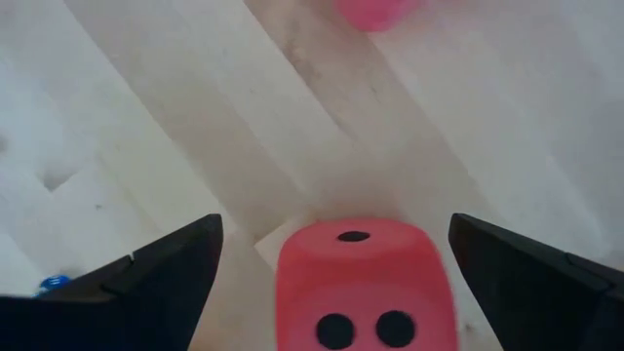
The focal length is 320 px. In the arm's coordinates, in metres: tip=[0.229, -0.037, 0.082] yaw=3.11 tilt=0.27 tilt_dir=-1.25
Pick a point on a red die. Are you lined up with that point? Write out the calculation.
Red die: pixel (366, 283)
Spot straight below the gripper: (342, 187)
Offset right in the picture ≈ 0.010 m
Offset up in the picture ≈ -0.027 m
Picture right, in the arm's axes = (cos(yaw), sin(yaw)) = (cos(3.11), sin(3.11)) = (-1.000, 0.032)
Picture up, in the arm's axes = (-sin(yaw), cos(yaw)) = (-0.032, -1.000)
Move = offset right × picture right + offset up × picture up = 0.010 × (-1.000, 0.032) + (-0.027) × (-0.032, -1.000) = (-0.009, 0.027) m
Goal = tip + move = (0.229, -0.037) + (-0.009, 0.027) = (0.220, -0.010) m
Distance to move = √((-0.009)² + 0.027²) = 0.028 m
Lined up (within 0.02 m)? 0.028 ≥ 0.02, so no
